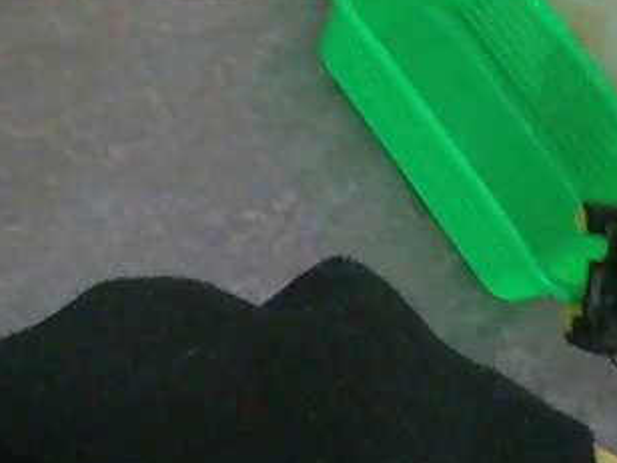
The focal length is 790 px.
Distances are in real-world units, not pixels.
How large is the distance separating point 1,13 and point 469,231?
1.349 ft

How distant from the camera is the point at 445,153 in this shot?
0.639 meters

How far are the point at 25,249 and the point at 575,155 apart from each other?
1.695 ft

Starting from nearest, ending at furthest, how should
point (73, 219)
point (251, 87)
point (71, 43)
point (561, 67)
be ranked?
point (73, 219) < point (71, 43) < point (251, 87) < point (561, 67)

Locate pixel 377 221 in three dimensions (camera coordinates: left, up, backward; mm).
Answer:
(-61, 10, -690)

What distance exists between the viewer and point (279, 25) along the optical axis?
0.732 metres

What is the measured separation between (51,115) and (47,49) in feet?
0.193

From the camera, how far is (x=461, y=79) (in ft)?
2.664

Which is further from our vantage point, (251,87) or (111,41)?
(251,87)

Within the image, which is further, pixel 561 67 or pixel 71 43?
pixel 561 67

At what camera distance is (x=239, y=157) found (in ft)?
2.131

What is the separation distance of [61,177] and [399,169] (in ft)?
0.988

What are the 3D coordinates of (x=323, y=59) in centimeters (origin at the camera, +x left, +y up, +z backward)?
(-1.4, 16.3, -73.5)

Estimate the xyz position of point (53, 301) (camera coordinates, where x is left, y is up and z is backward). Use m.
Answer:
(0.163, -0.043, -0.534)

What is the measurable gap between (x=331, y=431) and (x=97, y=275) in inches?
19.65

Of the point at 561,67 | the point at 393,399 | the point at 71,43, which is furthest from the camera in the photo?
the point at 561,67

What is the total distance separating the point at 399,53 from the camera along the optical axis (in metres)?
0.784

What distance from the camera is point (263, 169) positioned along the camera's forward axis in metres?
0.654

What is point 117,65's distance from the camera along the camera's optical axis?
0.629m

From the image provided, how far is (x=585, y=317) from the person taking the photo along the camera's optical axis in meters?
0.585

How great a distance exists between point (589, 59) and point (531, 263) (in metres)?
0.249

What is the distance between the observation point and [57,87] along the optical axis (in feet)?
1.957

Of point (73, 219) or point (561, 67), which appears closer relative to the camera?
point (73, 219)
